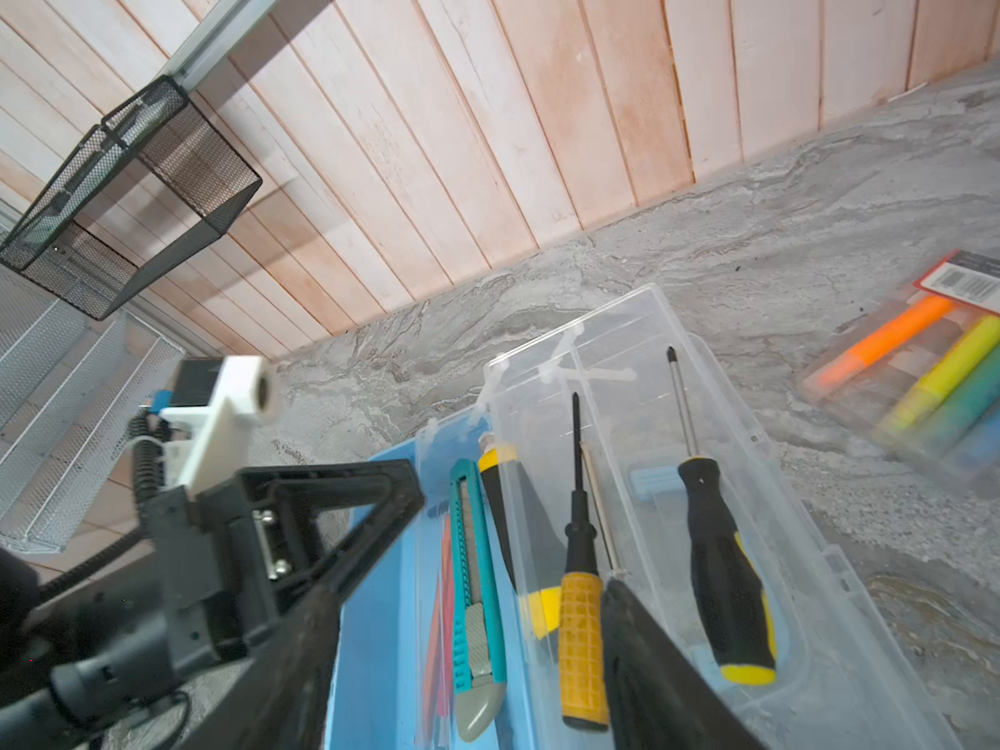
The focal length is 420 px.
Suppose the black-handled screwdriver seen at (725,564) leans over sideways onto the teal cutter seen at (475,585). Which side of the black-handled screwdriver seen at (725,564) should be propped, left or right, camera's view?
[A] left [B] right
[A]

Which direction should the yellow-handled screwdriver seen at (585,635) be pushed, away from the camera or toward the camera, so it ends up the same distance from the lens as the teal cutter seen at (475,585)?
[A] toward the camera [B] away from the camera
[B]

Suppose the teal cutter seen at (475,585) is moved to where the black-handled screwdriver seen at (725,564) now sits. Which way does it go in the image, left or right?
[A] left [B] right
[B]

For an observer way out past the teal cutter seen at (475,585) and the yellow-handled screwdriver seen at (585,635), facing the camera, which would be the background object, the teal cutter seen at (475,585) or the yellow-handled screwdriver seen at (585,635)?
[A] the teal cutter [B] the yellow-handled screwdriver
[B]

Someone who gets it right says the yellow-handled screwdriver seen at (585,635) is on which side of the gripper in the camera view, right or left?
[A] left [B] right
[B]

